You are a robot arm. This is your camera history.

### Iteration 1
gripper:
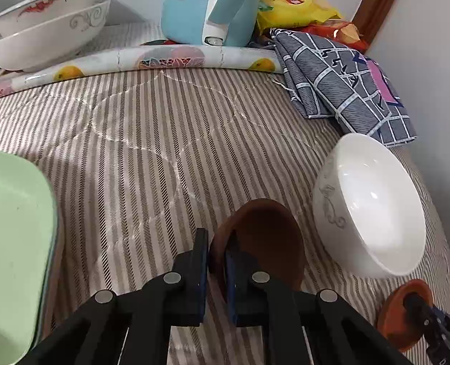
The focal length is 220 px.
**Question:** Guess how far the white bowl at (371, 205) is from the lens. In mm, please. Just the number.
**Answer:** 179


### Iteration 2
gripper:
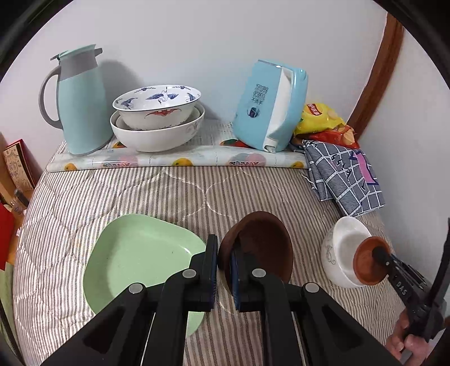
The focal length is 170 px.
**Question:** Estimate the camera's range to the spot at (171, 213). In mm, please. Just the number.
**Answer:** 256

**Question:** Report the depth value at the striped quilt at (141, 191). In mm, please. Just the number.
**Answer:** 269

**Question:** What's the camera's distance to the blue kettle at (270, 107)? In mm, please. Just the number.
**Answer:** 298

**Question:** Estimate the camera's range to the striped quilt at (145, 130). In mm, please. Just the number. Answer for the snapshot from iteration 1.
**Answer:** 183

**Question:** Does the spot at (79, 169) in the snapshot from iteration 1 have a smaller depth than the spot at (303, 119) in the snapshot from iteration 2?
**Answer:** Yes

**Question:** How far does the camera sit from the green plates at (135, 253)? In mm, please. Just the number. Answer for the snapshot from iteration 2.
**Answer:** 192

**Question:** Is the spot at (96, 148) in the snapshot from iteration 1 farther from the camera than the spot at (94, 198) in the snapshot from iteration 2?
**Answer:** No

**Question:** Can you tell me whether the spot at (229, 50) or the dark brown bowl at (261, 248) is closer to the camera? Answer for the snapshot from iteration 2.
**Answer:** dark brown bowl at (261, 248)

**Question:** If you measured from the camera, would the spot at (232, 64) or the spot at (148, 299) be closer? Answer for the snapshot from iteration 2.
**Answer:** spot at (148, 299)

